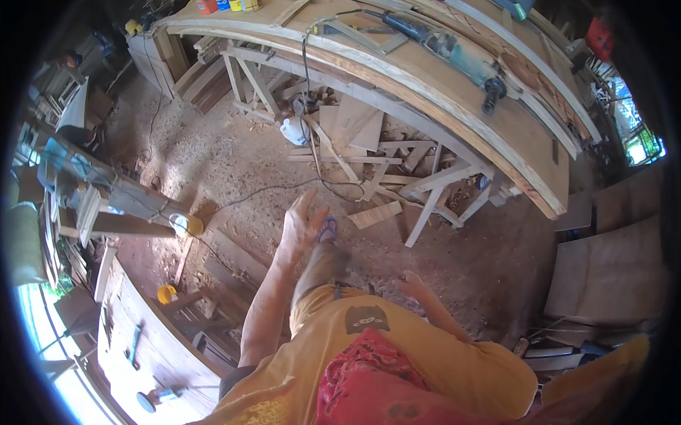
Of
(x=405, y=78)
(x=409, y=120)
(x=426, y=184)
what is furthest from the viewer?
(x=426, y=184)

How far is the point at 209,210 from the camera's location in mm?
1384

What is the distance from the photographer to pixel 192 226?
4.056ft

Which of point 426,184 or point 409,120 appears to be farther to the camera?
point 426,184

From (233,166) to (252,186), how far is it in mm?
231

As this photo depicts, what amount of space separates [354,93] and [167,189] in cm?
178.5

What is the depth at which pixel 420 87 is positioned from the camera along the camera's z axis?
0.49m

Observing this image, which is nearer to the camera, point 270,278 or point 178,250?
point 270,278

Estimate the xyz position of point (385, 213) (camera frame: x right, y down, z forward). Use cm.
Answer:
(29.1, 0.5, 139.3)

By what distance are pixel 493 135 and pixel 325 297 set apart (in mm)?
659

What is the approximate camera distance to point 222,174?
139.6 cm

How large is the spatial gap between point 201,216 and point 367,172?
1.25 metres

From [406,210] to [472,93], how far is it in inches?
39.04

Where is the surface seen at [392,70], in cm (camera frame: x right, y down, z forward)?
(13.9, -38.2, 48.4)

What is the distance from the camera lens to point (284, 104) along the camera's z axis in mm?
1502

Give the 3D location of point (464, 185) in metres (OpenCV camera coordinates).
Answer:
(0.919, -0.200, 1.426)

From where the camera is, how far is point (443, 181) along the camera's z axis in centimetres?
101.7

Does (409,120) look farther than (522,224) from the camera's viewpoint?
No

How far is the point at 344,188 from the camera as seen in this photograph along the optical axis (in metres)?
1.41

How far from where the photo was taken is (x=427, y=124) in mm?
718

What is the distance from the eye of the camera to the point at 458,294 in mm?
1314

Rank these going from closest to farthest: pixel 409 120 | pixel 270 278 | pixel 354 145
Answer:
pixel 270 278
pixel 409 120
pixel 354 145

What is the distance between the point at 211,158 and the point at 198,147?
0.702 ft
